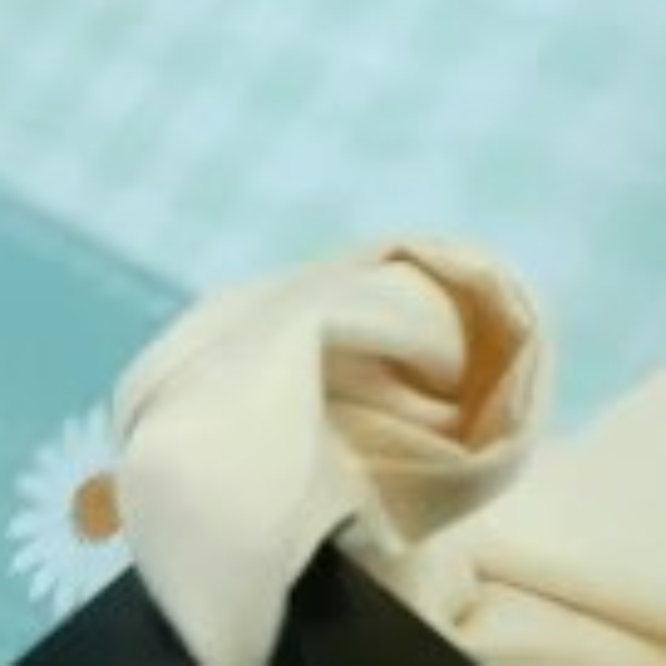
the spot at pixel <66, 155> depth	75.0 centimetres
the spot at pixel <633, 224> compared to the spot at pixel <96, 76>, nearer	the spot at pixel <633, 224>
the spot at pixel <318, 150> depth value	66.7 centimetres
measured distance the spot at pixel <633, 224> to the spot at pixel <37, 564>	36.8 centimetres
the spot at pixel <66, 155> distance from the spot at pixel <614, 61>	35.6 centimetres
the spot at pixel <614, 61> depth	61.1 centimetres
